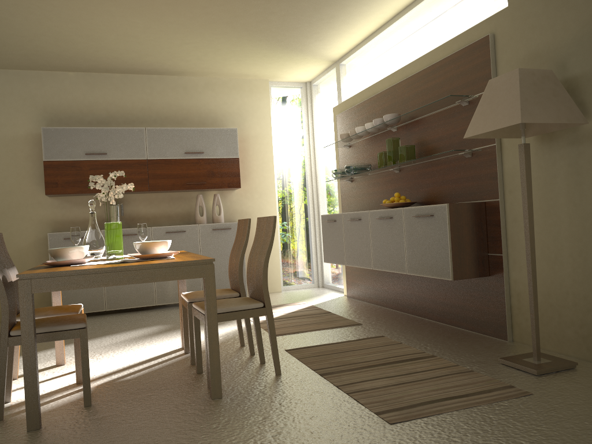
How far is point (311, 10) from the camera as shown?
4946mm

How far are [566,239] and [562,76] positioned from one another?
1022mm

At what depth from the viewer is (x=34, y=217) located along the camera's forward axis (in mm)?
6182

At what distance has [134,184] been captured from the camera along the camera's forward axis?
20.5 feet

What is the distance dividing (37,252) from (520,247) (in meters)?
5.36

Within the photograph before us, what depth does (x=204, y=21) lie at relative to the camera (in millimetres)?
5054

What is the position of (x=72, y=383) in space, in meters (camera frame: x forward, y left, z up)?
(3.36, 1.46, -1.06)

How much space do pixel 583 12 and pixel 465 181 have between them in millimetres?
1443

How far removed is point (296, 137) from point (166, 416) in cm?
532

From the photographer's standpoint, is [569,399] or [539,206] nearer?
[569,399]

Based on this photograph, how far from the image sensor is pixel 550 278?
11.1 feet

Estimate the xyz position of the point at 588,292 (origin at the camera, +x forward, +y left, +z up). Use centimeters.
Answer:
(313, -178, -43)

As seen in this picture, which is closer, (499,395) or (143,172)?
(499,395)

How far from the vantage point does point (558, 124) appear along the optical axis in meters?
3.17

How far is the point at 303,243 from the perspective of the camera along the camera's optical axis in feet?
24.4

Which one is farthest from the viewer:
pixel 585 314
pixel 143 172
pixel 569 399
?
pixel 143 172

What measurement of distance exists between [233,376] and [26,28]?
3.98 metres

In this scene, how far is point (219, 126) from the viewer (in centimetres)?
696

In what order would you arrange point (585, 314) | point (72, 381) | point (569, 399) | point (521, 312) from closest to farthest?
point (569, 399) < point (585, 314) < point (72, 381) < point (521, 312)

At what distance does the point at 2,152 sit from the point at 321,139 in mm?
4035

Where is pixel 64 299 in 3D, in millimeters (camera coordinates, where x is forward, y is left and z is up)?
(5961, 2692, -897)

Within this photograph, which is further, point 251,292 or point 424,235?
point 424,235

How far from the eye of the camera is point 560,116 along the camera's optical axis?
115 inches
